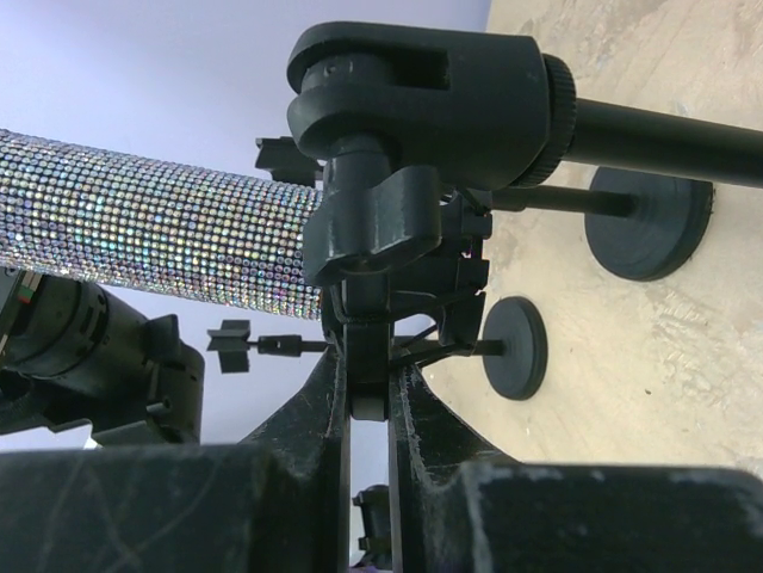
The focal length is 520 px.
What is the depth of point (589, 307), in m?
0.45
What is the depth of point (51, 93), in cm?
61.4
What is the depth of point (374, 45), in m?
0.07
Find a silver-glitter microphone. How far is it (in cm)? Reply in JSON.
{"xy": [2, 197], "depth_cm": 13.3}
